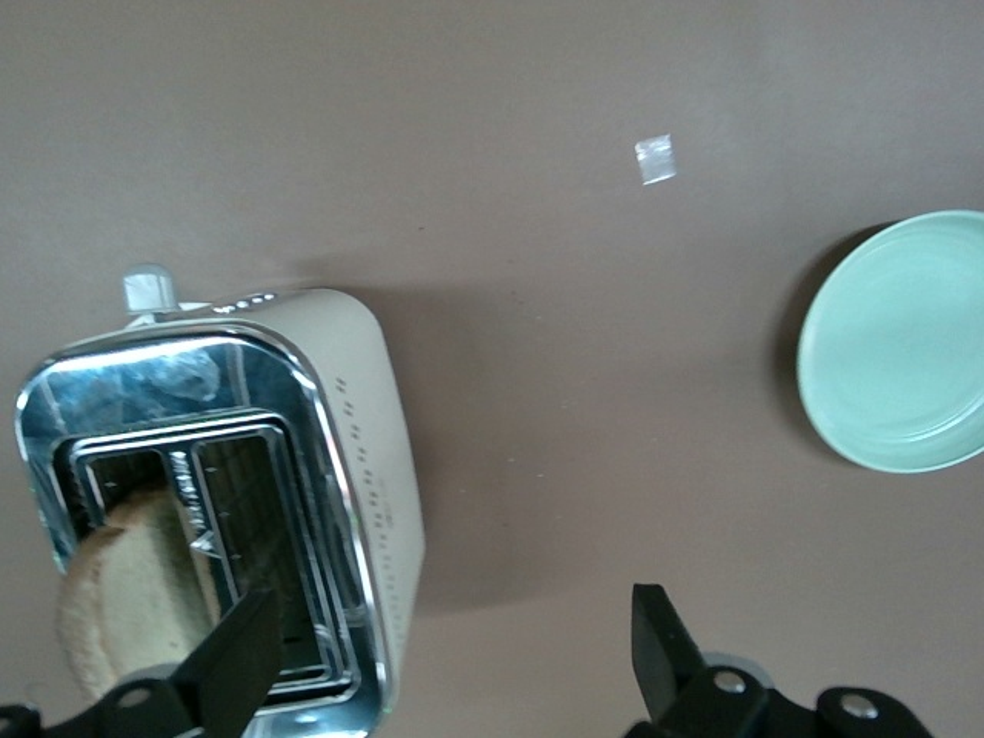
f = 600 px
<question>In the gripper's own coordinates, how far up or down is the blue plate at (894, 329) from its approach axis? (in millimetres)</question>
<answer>It's 72 mm up in the gripper's frame.</answer>
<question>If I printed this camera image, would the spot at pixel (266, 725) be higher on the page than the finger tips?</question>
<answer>No.</answer>
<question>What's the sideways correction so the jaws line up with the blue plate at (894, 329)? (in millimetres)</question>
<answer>Roughly 314 mm right.</answer>
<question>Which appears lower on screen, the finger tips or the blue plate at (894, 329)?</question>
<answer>The finger tips are lower in the image.</answer>
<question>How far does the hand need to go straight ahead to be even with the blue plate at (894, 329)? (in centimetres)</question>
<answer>About 29.6 cm along the axis.</answer>
